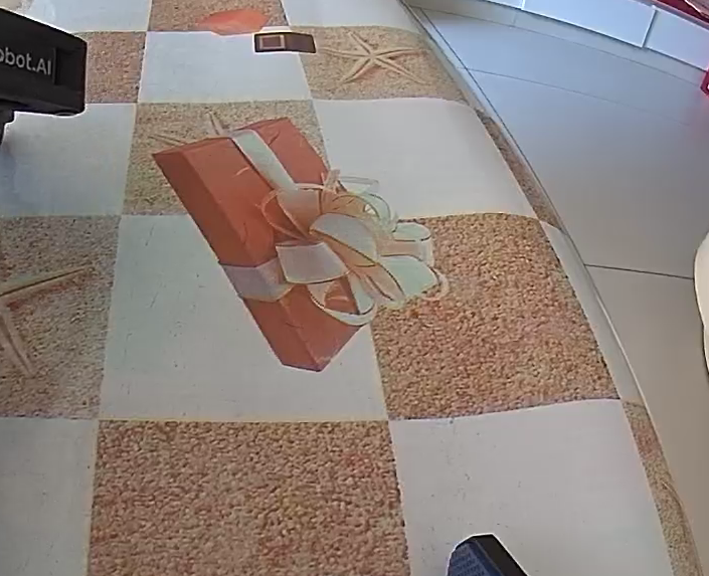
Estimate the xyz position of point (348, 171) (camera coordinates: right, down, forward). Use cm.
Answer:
(-0.1, -3.6, 19.3)

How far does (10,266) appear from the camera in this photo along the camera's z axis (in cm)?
14.3

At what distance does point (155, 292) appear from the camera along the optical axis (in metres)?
0.147

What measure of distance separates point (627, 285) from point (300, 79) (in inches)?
40.49

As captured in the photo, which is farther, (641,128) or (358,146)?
(641,128)

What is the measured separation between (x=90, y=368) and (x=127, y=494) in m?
0.033

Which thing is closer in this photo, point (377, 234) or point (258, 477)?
point (258, 477)

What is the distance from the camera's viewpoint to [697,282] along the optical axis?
1045mm

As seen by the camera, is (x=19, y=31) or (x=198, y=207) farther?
(x=198, y=207)

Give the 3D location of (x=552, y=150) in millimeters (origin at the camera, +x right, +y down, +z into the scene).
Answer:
(471, -319, 1372)

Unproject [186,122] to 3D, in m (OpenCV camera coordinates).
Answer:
(-0.055, -0.057, 0.201)

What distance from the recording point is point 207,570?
104 mm

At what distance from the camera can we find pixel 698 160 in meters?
1.612

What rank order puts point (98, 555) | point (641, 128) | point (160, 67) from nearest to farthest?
point (98, 555) → point (160, 67) → point (641, 128)

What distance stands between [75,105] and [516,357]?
0.124 metres

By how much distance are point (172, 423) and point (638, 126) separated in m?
1.814

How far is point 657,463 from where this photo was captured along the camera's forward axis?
0.140 m

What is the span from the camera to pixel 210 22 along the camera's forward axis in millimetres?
262

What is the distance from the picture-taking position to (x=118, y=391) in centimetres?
12.6

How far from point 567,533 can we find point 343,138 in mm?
140

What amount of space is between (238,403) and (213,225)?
0.058 meters

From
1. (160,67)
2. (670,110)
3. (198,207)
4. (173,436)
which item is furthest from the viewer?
(670,110)

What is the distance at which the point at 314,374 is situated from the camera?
139 mm
